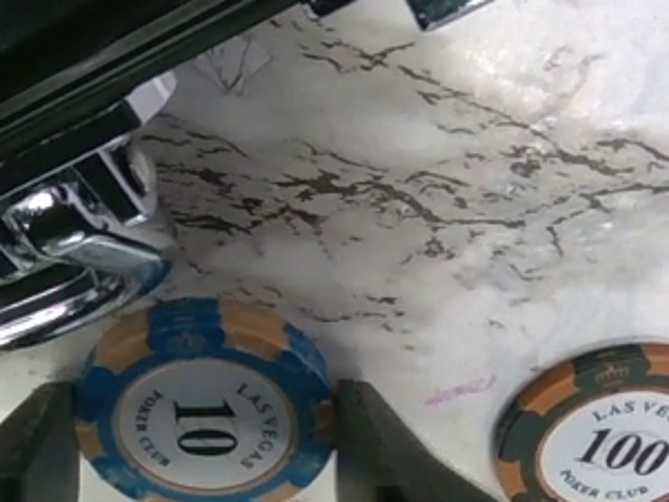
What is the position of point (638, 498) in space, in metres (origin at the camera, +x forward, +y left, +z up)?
(0.164, -0.050, -0.041)

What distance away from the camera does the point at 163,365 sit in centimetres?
13.6

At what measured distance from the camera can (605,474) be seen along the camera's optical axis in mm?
160

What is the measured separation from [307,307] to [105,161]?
0.185 ft

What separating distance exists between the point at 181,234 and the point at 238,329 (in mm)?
16

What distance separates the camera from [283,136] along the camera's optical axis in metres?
0.126

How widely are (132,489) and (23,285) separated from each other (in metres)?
0.040

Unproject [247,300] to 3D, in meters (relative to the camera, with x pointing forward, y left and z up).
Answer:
(0.140, 0.013, -0.007)

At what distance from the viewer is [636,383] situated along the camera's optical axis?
0.149 meters

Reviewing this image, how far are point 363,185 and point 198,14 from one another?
0.175 ft

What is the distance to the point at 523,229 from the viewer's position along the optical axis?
5.34 inches

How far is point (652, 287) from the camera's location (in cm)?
14.2

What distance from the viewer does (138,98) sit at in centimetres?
8.5

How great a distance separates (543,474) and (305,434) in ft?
0.138

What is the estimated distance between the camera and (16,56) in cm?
8.1

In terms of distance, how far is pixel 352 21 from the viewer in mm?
118

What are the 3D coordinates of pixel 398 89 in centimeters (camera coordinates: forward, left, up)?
(12.3, -0.8, 2.0)
